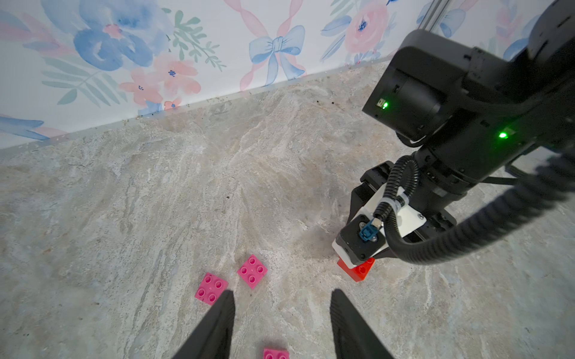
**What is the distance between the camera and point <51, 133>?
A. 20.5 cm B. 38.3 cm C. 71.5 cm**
B.

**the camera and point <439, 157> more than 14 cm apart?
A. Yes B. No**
A.

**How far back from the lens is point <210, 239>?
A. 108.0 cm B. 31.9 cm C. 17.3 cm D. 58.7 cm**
B.

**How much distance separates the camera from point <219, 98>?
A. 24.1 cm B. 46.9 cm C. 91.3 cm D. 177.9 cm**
B.

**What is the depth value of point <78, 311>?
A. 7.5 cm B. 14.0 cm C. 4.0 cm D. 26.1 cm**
D.

